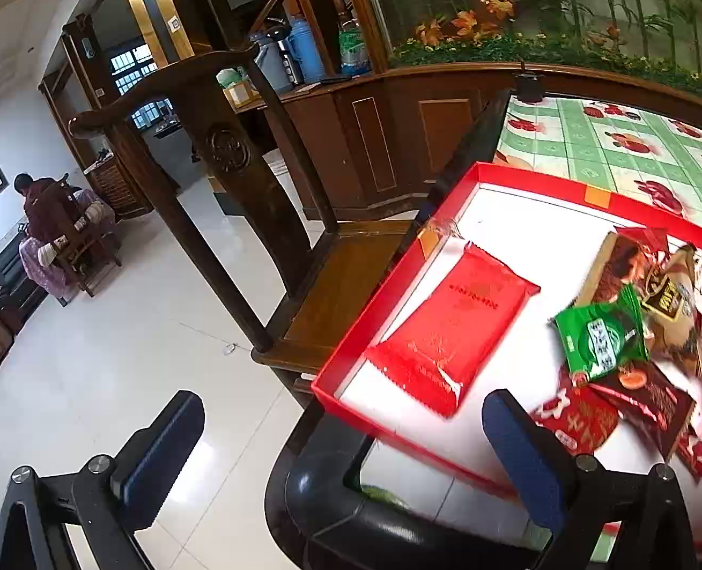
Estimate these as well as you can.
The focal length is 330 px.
**Question:** How much distance lies between the spot at pixel (x=479, y=240) and the spot at pixel (x=201, y=278), point to point? (Unit: cm) Leave out the unit.
**Answer:** 184.2

**Question:** How much distance lies between the spot at pixel (x=207, y=446) and the spot at pixel (x=558, y=480), point to point? (Unit: cm) Leave out the unit.
**Answer:** 121.3

**Question:** How much distance lies between the spot at pixel (x=283, y=481) and the spot at pixel (x=331, y=112), point to point? (Unit: cm) Leave out the unit.
**Answer:** 145.6

**Question:** Please tell me the depth of the spot at pixel (x=331, y=112) as seen from the camera. (Unit: cm) Leave out the unit.
**Answer:** 132.6

**Question:** I'd like to know which is nearer the camera: the spot at pixel (x=201, y=278) or the spot at pixel (x=558, y=480).
**Answer:** spot at pixel (x=558, y=480)

